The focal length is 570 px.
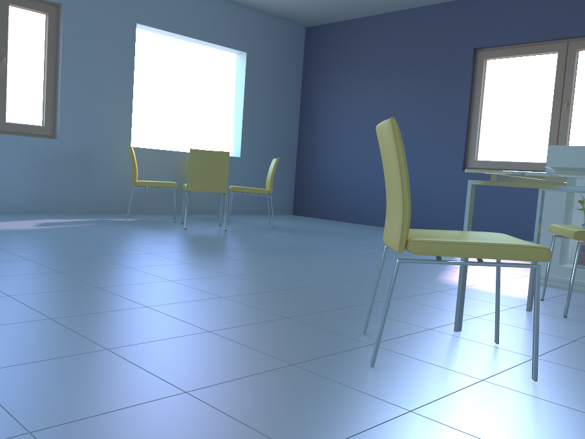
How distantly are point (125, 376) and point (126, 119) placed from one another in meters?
4.96

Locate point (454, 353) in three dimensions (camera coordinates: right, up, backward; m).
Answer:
(0.51, -0.42, -1.80)

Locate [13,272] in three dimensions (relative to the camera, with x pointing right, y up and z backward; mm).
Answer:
(-1259, -240, -2612)

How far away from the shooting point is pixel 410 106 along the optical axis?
648 cm

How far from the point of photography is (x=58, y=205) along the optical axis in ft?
18.3

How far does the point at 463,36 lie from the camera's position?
6010 millimetres

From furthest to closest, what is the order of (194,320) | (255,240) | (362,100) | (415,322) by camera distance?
(362,100)
(255,240)
(415,322)
(194,320)

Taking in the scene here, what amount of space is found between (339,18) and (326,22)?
26cm

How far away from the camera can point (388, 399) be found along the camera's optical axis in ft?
4.52

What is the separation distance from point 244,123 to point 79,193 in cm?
224

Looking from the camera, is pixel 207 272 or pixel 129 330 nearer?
pixel 129 330

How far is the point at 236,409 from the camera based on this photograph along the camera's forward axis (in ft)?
4.15

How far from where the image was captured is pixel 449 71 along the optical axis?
6.12m

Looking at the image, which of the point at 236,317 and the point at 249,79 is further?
the point at 249,79

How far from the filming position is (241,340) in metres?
1.79

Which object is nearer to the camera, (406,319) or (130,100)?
(406,319)

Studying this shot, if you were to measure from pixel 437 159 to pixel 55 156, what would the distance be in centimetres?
391

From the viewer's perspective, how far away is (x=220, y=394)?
1.34m

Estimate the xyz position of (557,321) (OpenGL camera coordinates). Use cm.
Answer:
(110, -42, -236)

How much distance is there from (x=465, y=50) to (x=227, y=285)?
4465 millimetres

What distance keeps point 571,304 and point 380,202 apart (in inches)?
160

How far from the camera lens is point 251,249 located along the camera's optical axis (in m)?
3.94

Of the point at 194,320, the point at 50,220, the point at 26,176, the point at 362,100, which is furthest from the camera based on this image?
the point at 362,100
